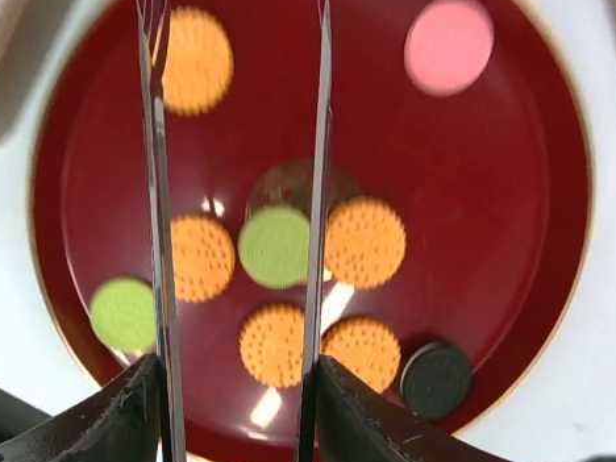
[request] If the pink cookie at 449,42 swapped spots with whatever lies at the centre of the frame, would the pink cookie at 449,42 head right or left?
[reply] left
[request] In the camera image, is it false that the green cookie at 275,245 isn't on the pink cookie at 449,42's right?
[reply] no
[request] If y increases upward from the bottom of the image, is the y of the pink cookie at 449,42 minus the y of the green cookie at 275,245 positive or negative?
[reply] positive
